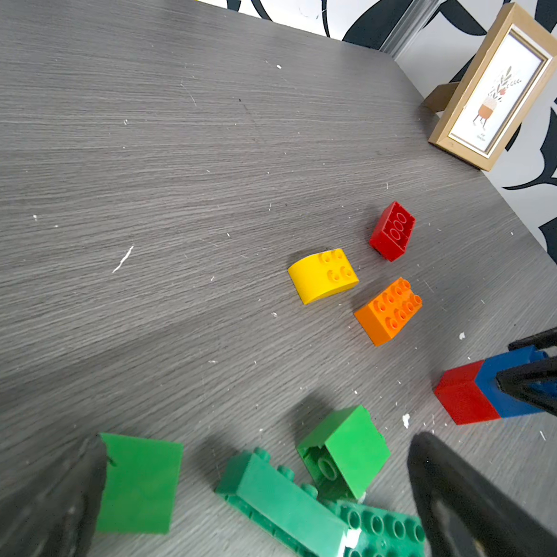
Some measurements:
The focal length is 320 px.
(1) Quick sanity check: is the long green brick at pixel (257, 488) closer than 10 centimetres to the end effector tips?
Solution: yes
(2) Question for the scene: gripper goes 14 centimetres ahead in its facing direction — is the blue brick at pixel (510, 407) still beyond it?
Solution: no
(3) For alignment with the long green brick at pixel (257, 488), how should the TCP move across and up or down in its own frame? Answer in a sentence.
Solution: In the gripper's own frame, pointing the fingers straight at the long green brick at pixel (257, 488) calls for a shift of 0.3 centimetres to the right and 6.7 centimetres down.
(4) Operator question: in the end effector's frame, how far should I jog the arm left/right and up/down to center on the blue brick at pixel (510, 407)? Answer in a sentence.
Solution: Aligning the claw with the blue brick at pixel (510, 407) in the end effector's frame takes 19.5 centimetres to the right and 10.5 centimetres down.
